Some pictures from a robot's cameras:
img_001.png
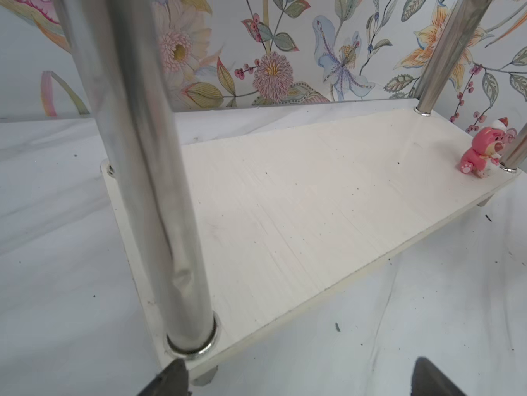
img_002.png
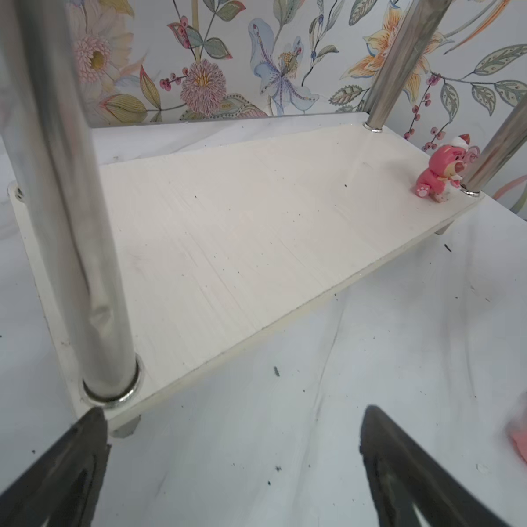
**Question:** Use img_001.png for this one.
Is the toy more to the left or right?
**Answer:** Right

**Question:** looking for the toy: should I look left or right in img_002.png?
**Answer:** Right

